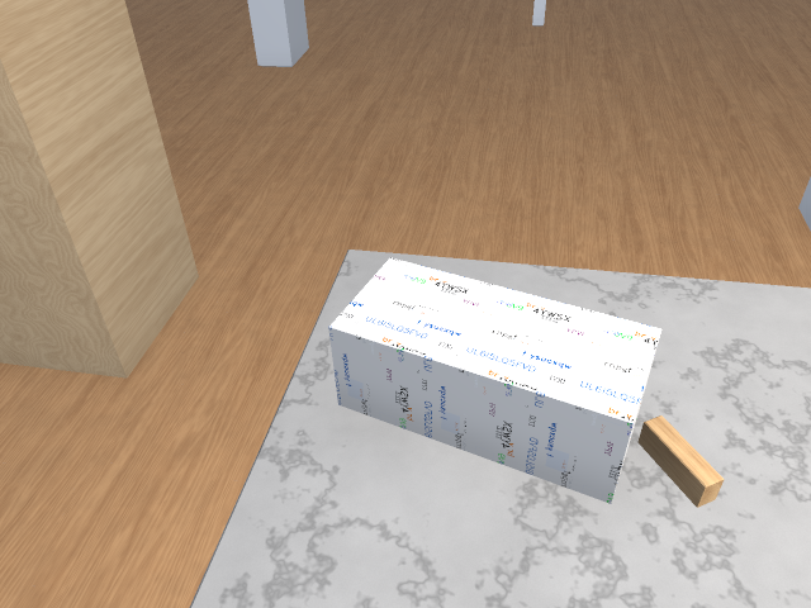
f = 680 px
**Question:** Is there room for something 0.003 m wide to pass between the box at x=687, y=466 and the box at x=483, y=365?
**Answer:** yes

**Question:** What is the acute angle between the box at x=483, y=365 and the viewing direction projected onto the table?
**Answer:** about 63°

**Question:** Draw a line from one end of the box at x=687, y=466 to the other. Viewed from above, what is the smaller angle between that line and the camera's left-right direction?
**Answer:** about 67°

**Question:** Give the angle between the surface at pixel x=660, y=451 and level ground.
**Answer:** about 89°

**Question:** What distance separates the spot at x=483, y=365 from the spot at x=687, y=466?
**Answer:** about 0.137 m

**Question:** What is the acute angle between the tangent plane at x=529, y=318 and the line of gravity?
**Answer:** about 90°

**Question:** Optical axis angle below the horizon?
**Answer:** about 39°

